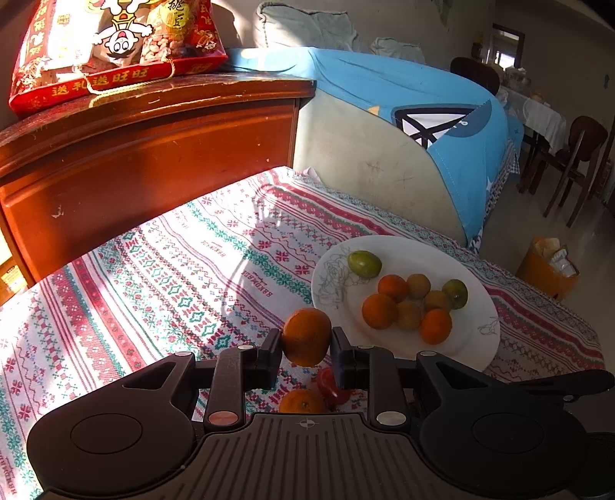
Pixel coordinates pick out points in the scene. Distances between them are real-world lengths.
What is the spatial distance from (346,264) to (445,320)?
11.9cm

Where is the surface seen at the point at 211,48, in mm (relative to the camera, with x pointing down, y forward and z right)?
(-387, 382, -174)

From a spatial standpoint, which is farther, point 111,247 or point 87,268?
point 111,247

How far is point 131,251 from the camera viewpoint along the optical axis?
273 mm

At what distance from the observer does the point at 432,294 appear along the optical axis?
257mm

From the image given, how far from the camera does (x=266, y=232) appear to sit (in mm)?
336

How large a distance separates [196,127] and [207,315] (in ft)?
0.729

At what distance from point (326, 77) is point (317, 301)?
34.5 centimetres

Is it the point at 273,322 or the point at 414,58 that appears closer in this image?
the point at 273,322

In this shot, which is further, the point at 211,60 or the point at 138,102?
the point at 211,60

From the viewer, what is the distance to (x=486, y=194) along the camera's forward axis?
32.7 cm

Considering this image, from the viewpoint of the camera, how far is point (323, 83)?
385 millimetres

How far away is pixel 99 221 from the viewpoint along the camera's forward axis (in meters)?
0.256

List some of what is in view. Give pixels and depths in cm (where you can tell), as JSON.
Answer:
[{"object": "wooden cabinet", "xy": [153, 154], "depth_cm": 27.2}, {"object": "blue-covered sofa", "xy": [422, 115], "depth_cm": 31.5}, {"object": "white plate", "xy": [473, 334], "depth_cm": 24.3}, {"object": "orange bin", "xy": [546, 270], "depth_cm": 55.2}, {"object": "red snack bag", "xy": [110, 45]}]

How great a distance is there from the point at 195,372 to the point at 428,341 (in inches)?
7.88

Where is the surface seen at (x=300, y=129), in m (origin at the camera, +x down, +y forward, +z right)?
(-0.233, 0.452, -0.014)

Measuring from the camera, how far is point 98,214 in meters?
0.251

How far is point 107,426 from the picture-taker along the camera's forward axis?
1.84 inches
